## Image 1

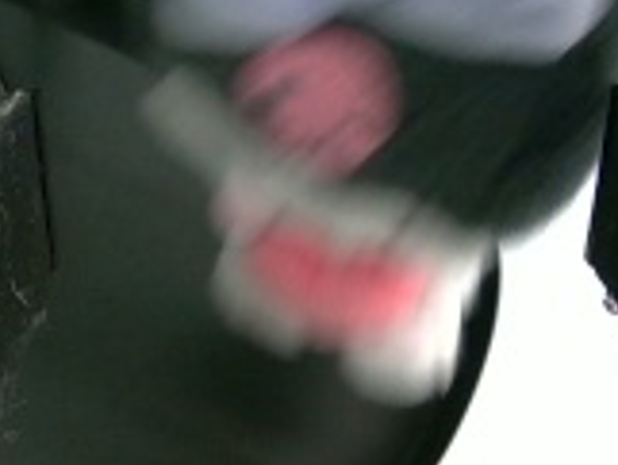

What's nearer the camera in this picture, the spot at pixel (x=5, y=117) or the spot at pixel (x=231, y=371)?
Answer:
The spot at pixel (x=5, y=117).
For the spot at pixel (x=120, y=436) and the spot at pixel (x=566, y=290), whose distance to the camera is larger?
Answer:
The spot at pixel (x=566, y=290).
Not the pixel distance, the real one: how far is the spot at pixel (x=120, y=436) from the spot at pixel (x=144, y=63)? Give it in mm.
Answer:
Around 104 mm.
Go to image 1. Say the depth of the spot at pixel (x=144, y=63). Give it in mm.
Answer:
Around 235 mm.
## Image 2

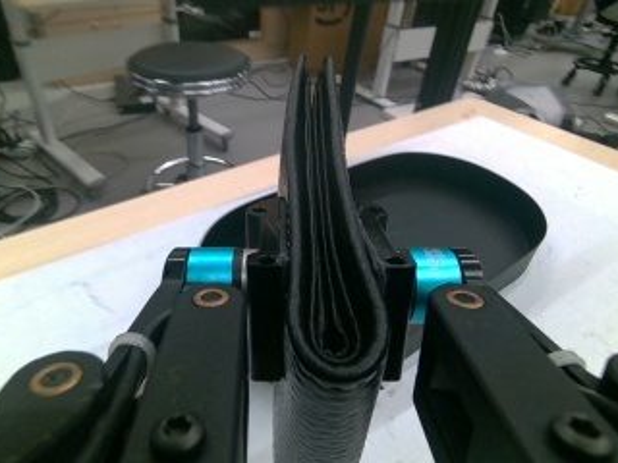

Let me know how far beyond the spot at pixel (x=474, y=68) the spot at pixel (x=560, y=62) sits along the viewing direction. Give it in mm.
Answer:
Around 572 mm.
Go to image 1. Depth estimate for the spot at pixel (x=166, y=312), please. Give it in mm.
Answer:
Around 208 mm.
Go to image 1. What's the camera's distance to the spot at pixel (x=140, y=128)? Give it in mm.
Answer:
Around 227 mm.
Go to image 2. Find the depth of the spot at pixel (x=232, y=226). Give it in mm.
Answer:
Around 312 mm.
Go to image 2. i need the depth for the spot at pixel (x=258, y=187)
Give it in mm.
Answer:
Around 410 mm.
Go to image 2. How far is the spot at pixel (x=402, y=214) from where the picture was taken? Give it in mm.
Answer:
Around 383 mm.
